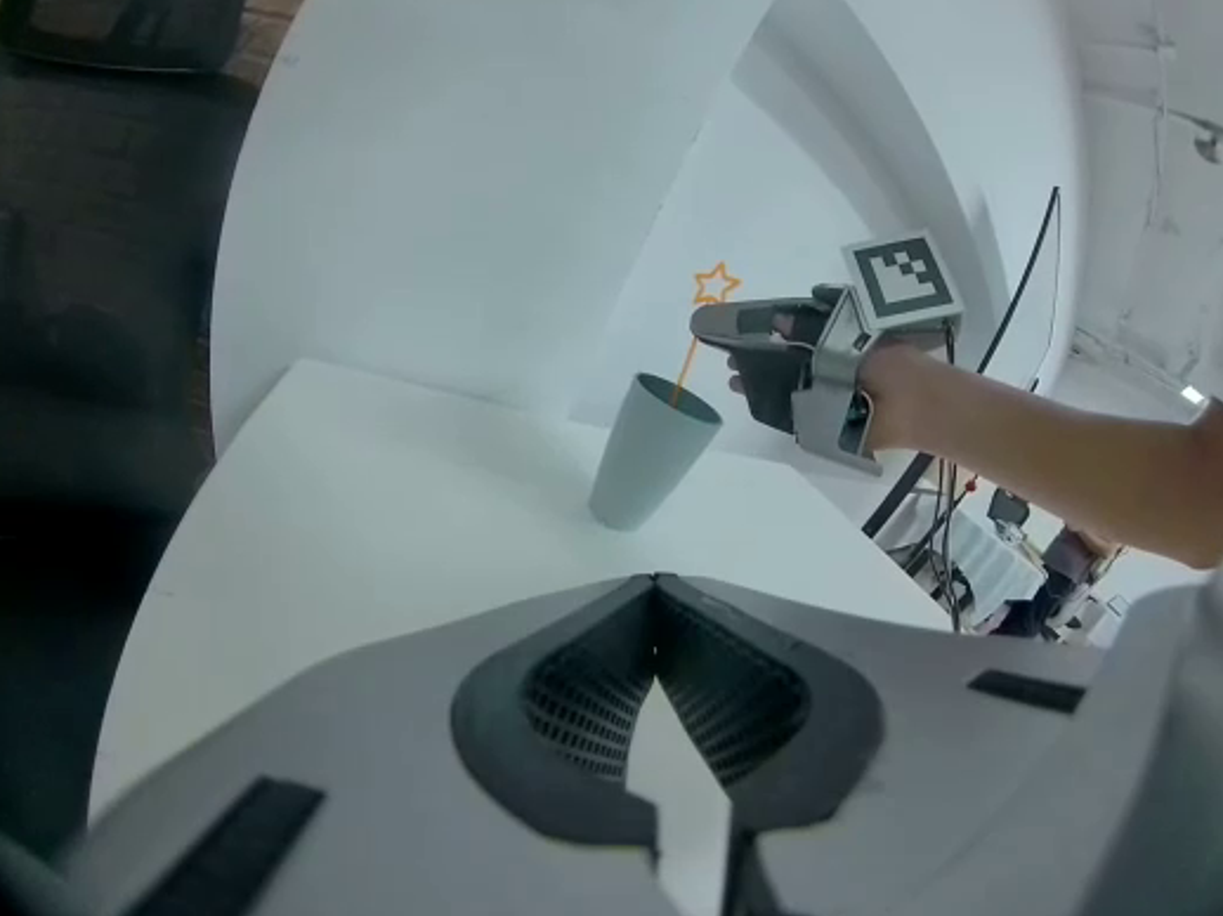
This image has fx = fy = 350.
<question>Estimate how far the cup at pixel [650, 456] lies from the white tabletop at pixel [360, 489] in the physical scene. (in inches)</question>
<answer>8.2 inches.</answer>
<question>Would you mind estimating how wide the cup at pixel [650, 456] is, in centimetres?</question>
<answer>6.7 centimetres.</answer>
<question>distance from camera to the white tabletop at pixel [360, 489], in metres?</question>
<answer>0.201 metres.</answer>
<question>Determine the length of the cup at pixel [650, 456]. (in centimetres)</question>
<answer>13.8 centimetres.</answer>
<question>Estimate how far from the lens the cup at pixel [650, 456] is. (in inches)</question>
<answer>10.4 inches.</answer>
